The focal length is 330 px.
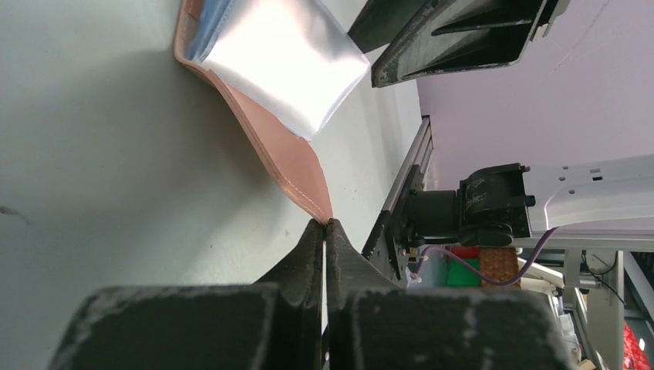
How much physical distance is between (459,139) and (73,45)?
0.70 m

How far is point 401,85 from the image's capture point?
1.632 feet

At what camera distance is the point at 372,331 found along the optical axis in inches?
1.21

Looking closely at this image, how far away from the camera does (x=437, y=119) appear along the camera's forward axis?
0.70 metres

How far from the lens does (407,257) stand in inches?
16.66

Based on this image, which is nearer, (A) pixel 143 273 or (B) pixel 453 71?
(A) pixel 143 273

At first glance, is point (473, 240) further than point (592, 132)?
No

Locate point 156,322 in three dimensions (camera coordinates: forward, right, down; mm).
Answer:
(31, -16, 13)

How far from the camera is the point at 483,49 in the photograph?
18.1 centimetres

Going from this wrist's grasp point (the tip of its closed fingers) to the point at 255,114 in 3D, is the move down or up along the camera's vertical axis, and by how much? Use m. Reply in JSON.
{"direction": "up", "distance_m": 0.049}

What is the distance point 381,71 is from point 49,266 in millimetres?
152

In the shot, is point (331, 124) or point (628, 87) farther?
point (628, 87)

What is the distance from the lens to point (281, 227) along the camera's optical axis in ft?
0.64

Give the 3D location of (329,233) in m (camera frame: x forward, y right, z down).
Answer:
(0.122, 0.000, 0.017)

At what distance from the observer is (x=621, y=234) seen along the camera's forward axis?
2.184ft

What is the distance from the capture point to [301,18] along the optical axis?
15.3cm

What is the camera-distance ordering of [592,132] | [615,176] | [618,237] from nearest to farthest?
[615,176] → [592,132] → [618,237]

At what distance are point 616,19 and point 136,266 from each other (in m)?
0.72

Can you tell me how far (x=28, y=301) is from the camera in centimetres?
8.7

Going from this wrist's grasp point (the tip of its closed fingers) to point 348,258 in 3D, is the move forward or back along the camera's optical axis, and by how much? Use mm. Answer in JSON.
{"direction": "back", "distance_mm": 53}

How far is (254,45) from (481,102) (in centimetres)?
61.7

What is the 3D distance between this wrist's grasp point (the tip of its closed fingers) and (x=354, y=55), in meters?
0.09

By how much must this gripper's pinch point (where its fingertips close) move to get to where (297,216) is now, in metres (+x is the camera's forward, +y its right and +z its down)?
(0.063, -0.019, 0.001)

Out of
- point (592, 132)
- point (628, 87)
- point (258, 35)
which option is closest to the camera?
point (258, 35)

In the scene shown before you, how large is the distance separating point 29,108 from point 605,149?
79.3cm

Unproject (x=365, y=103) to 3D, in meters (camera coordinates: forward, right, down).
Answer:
(0.346, 0.039, -0.087)

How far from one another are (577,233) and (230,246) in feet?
2.60
